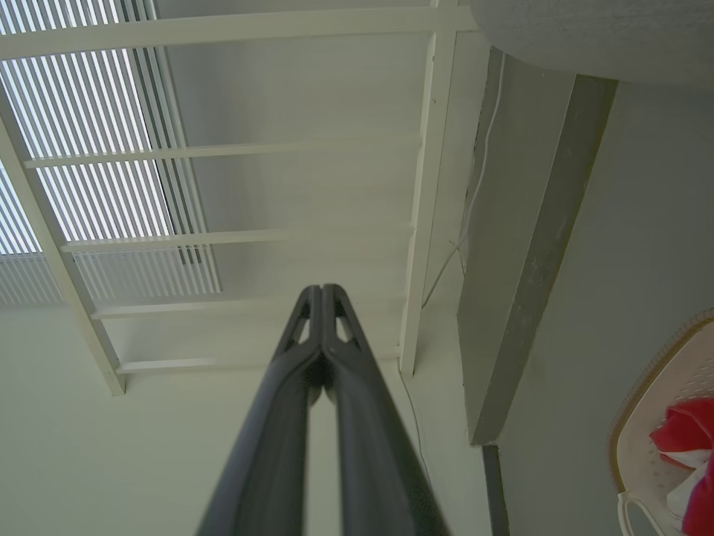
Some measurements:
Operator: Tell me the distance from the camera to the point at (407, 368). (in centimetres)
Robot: 106.2 centimeters
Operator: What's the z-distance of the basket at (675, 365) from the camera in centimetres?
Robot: 39.7 centimeters
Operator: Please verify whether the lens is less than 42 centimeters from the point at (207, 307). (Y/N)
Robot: N
